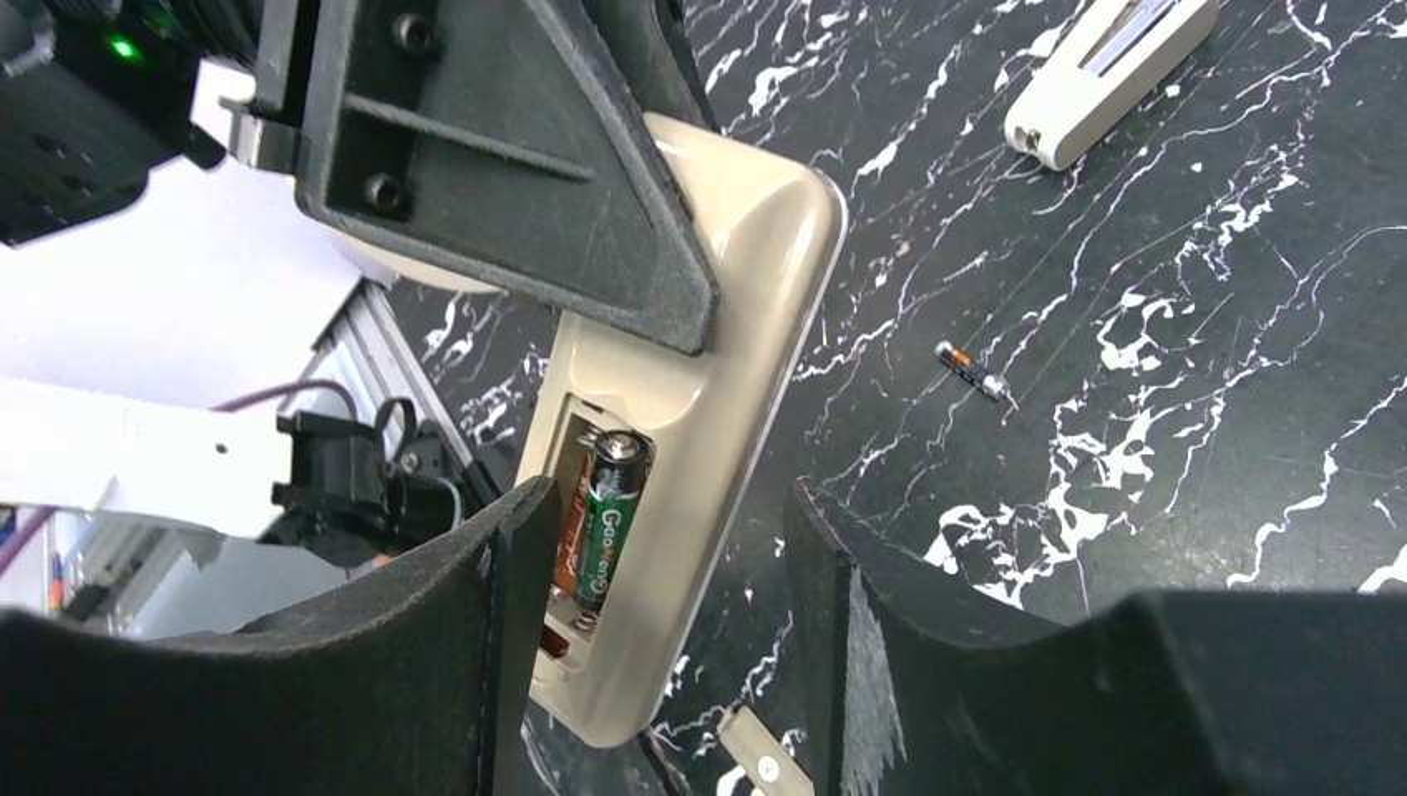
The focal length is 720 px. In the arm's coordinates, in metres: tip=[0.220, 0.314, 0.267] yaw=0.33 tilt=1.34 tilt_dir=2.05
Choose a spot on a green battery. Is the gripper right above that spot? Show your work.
Green battery: at (606, 513)
Going straight down, the gripper lands at: (666, 490)
Offset right in the picture ≈ -0.004 m
Offset up in the picture ≈ -0.007 m
Picture right, in the arm's axes = (cos(yaw), sin(yaw)) = (cos(0.33), sin(0.33)) = (0.946, 0.324)
Picture up, in the arm's axes = (-sin(yaw), cos(yaw)) = (-0.324, 0.946)
Move = offset right * picture right + offset up * picture up = -0.004 * (0.946, 0.324) + (-0.007) * (-0.324, 0.946) = (-0.002, -0.008) m
Target = tip + move = (0.220, 0.314) + (-0.002, -0.008) = (0.218, 0.306) m
Distance to move = sqrt((-0.002)^2 + (-0.008)^2) = 0.008 m
Lined up (within 0.02 m)? 0.008 < 0.02, so yes
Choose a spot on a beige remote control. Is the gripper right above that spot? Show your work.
Beige remote control: at (739, 317)
Going straight down, the gripper lands at: (666, 490)
Offset right in the picture ≈ 0.031 m
Offset up in the picture ≈ 0.020 m
Picture right, in the arm's axes = (cos(yaw), sin(yaw)) = (cos(0.33), sin(0.33)) = (0.946, 0.324)
Picture up, in the arm's axes = (-sin(yaw), cos(yaw)) = (-0.324, 0.946)
Move = offset right * picture right + offset up * picture up = 0.031 * (0.946, 0.324) + 0.020 * (-0.324, 0.946) = (0.023, 0.029) m
Target = tip + move = (0.220, 0.314) + (0.023, 0.029) = (0.243, 0.343) m
Distance to move = sqrt(0.023^2 + 0.029^2) = 0.037 m
Lined up (within 0.02 m)? 0.037 >= 0.02, so no
